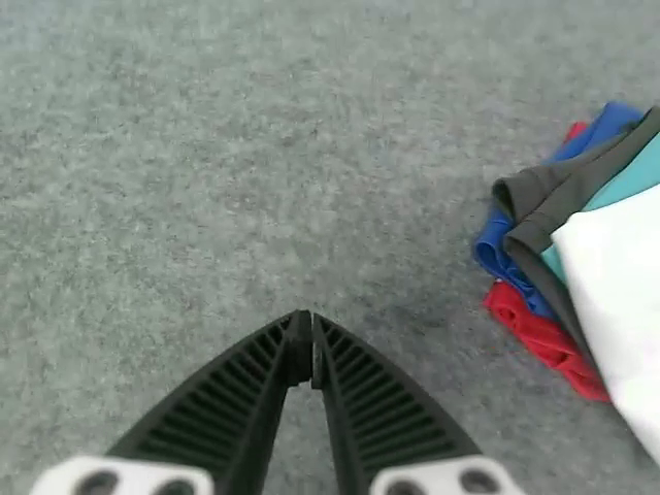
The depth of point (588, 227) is 201 millimeters.
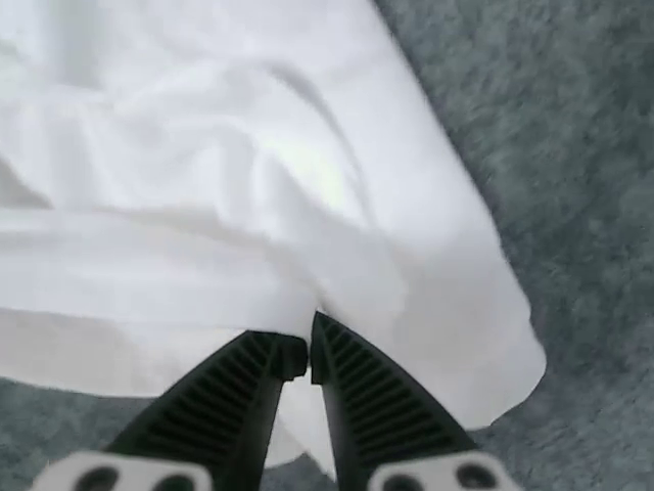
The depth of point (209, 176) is 135 millimeters.
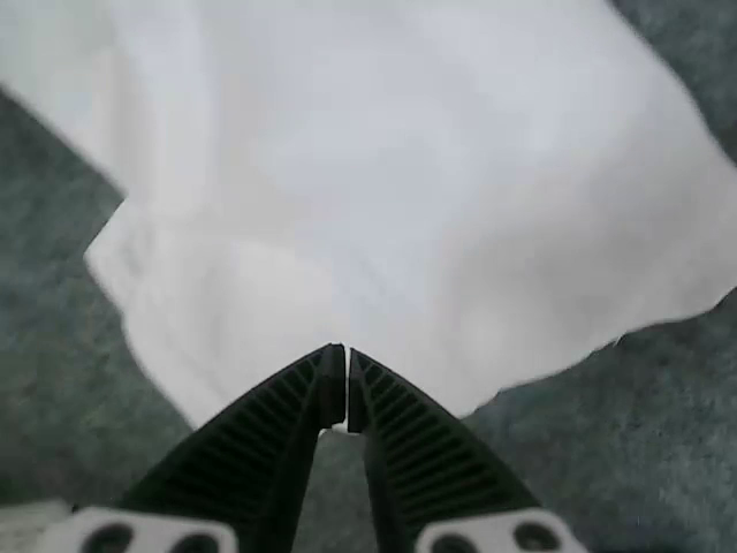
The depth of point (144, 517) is 75 millimeters.
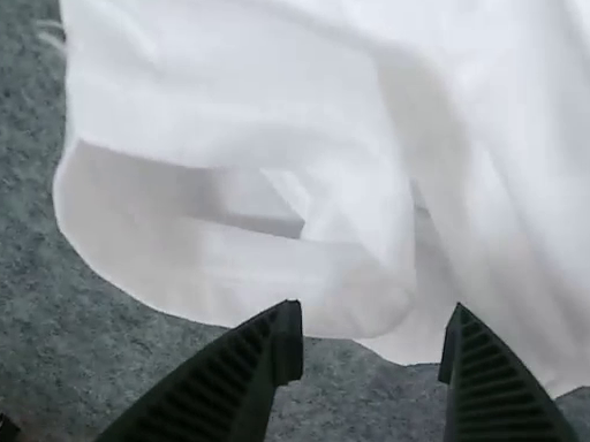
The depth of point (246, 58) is 130 millimeters.
